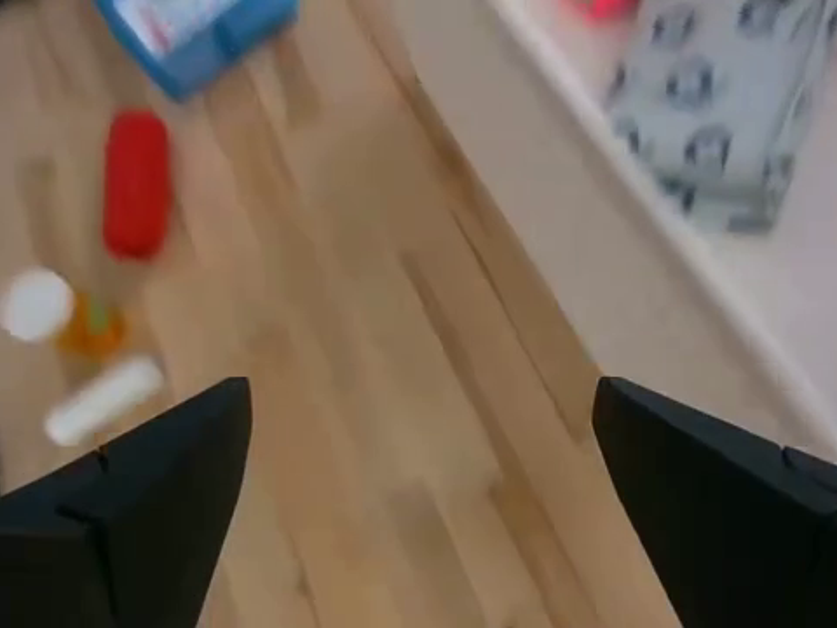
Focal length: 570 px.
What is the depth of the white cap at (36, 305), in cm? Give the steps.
True size ≈ 4.6 cm
Edge pixels: (10, 332), (63, 279)
Apparent size = √((63 - 10)² + (332 - 279)²) = 75 px
Depth = focal length × true size / apparent size = 570 × 4.6 / 75 = 35.0 cm
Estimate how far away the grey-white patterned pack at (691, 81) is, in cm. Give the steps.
True size ≈ 10.6 cm
Edge pixels: (627, 58), (807, 123)
Apparent size = √((807 - 627)² + (123 - 58)²) = 191 px
Depth = focal length × true size / apparent size = 570 × 10.6 / 191 = 31.6 cm
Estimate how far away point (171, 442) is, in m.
0.077
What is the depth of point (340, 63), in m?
0.442
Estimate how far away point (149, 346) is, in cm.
40.3
